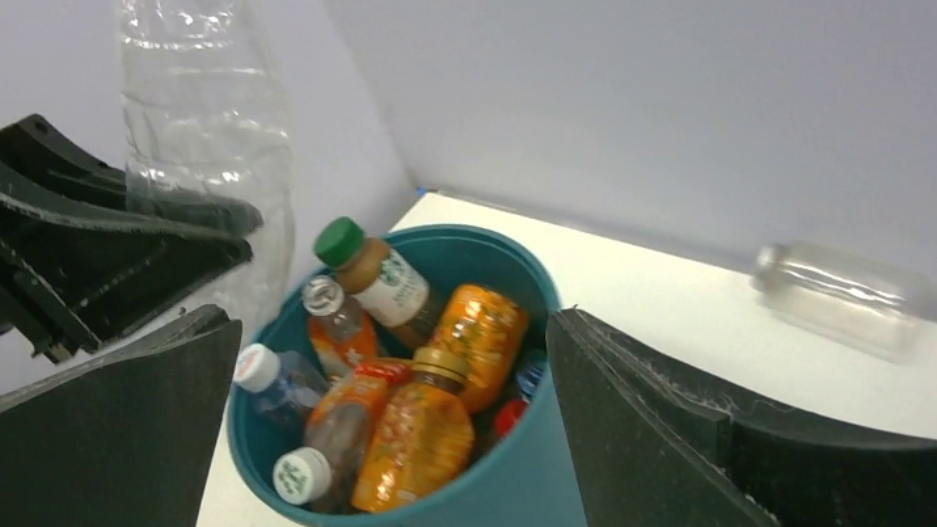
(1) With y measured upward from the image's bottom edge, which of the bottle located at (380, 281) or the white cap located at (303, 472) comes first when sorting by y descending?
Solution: The bottle.
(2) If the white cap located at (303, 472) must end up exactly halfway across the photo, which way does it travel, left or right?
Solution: Right.
